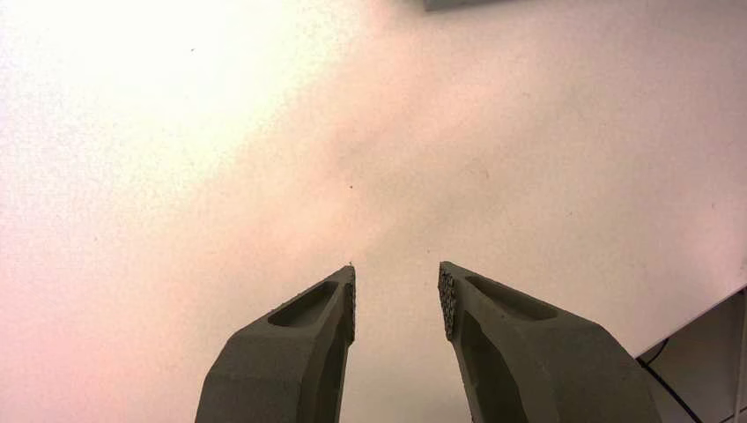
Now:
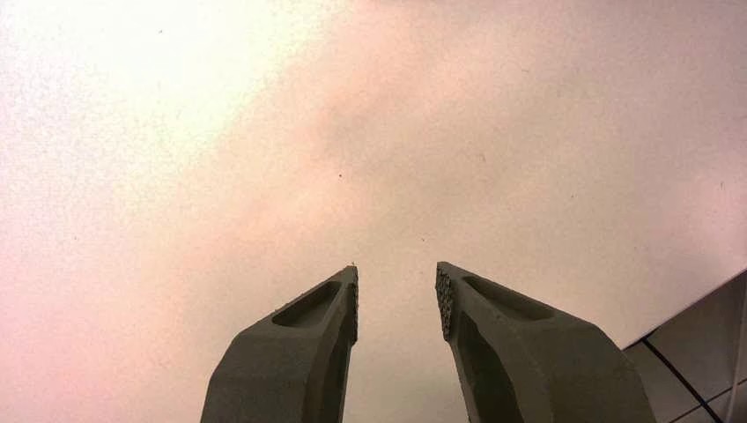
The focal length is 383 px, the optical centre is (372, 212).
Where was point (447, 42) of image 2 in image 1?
[455, 67]
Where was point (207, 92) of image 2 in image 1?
[231, 106]
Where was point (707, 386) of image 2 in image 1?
[710, 415]
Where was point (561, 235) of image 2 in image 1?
[561, 251]
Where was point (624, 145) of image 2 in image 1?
[620, 166]
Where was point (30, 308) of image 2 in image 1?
[45, 307]
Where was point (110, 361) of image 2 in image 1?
[118, 363]
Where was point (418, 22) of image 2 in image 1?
[428, 48]
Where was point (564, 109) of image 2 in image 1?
[562, 131]
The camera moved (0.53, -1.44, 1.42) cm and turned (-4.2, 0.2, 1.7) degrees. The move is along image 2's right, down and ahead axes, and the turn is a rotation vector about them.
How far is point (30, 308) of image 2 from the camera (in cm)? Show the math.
Match in image 1: (45, 307)
Lens distortion: small
Corrected for the turn = (45, 307) rotated by (4.2, -0.2, -1.7) degrees = (51, 287)
Shift in x = 51 − 30 = 21 px
Pixels from centre = 51 − 372 = -321 px
Depth = (focal length × move right − pixels from centre × move ahead) / shift = (383 × 0.53 − (-321) × 1.42) / 21 = (202.99 − (-455.82)) / 21 = 658.81 / 21 = 31.4 cm
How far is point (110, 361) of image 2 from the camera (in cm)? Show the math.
Match in image 1: (118, 363)
Lens distortion: small
Corrected for the turn = (118, 363) rotated by (4.2, -0.2, -1.7) degrees = (127, 339)
Shift in y = 339 − 361 = -22 px
Pixels from centre = 339 − 212 = 127 px
Depth = (focal length × move down − pixels from centre × move ahead) / shift = (383 × (-1.44) − 127 × 1.42) / (-22) = (-551.52 − 180.34) / (-22) = -731.86 / (-22) = 33.3 cm
